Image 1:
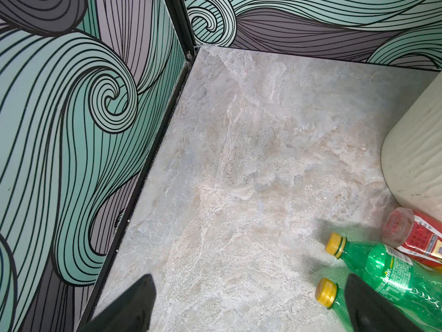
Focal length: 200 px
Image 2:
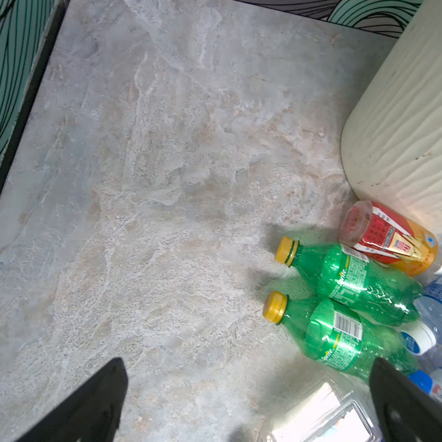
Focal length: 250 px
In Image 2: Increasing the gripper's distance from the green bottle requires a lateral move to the left.
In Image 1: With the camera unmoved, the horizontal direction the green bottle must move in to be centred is left.
